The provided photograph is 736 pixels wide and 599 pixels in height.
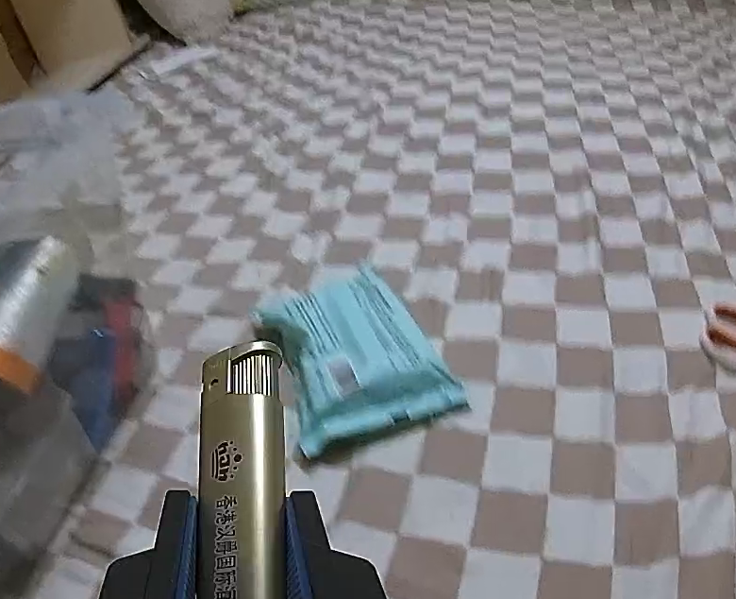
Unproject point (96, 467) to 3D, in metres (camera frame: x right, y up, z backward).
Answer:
(-0.179, -0.112, -0.347)

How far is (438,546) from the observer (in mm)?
282

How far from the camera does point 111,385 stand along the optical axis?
36.8 cm

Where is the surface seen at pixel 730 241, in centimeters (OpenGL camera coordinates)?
(32.0, 5.8, -43.6)

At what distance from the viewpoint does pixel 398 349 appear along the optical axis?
1.178 feet

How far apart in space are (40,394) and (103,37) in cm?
100.7

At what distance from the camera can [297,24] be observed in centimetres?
102.4

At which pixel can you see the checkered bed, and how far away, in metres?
[611,562], 0.259 metres

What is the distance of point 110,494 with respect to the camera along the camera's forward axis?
0.329 m

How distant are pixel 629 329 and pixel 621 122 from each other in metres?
0.326

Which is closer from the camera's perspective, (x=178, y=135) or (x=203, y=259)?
(x=203, y=259)

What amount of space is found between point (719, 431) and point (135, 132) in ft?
2.490

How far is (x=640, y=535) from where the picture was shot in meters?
0.267

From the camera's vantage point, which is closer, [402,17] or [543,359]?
[543,359]

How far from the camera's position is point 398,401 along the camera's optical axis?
1.133ft

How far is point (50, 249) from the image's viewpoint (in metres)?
0.287

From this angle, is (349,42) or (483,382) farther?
(349,42)

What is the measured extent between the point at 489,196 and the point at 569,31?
519mm
